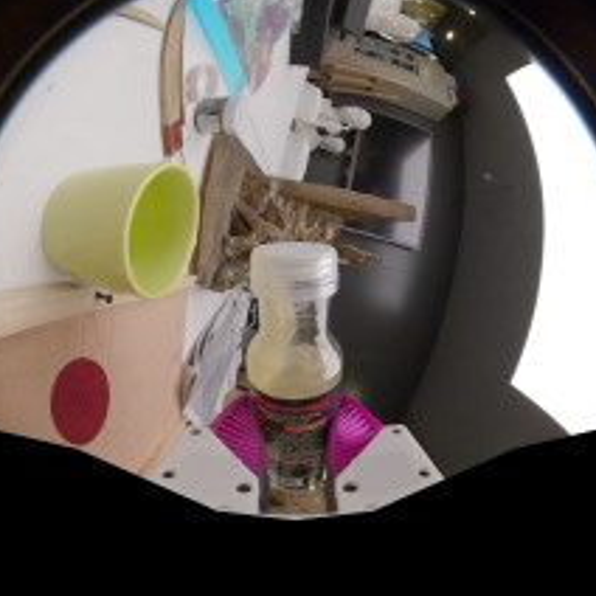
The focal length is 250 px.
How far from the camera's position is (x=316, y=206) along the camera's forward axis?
0.510 metres

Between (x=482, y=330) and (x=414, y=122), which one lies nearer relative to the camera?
(x=482, y=330)

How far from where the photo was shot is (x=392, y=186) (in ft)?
7.163

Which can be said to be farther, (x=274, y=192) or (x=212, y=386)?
(x=212, y=386)

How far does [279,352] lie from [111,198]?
4.17 inches

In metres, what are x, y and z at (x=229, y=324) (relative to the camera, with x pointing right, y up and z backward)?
(-0.196, -0.076, -0.679)

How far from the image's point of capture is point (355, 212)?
50.3 centimetres

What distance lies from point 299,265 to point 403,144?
9.278 ft

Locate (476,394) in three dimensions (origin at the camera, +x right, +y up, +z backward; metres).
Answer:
(1.717, -0.934, -1.737)

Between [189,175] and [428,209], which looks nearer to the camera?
[189,175]

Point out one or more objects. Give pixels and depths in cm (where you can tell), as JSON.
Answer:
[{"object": "wooden rack", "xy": [271, 186], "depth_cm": 43.0}, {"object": "yellow-green cup", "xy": [127, 229], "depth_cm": 8.3}, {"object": "dark floor", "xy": [473, 265], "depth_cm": 211.0}, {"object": "clear plastic bottle", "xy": [293, 327]}]

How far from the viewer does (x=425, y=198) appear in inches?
86.85

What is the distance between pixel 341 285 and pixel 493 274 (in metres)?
1.600

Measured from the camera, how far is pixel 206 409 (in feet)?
1.767

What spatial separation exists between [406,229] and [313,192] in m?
2.174

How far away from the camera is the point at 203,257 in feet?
1.144

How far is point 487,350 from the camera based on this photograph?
1.747 metres

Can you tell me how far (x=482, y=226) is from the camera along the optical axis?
1977 mm
